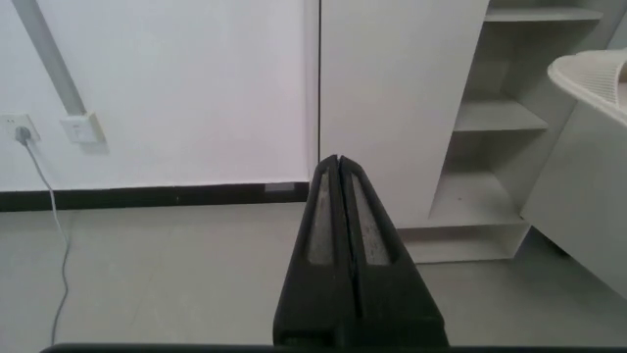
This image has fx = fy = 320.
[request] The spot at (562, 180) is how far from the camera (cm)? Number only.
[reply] 57.2
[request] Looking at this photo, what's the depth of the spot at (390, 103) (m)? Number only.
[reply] 0.496
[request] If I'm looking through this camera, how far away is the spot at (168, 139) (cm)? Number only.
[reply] 77.9
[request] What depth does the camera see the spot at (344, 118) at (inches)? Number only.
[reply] 19.8
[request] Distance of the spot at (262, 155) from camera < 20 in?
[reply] nope
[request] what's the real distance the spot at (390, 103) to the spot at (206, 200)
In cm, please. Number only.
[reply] 58.2
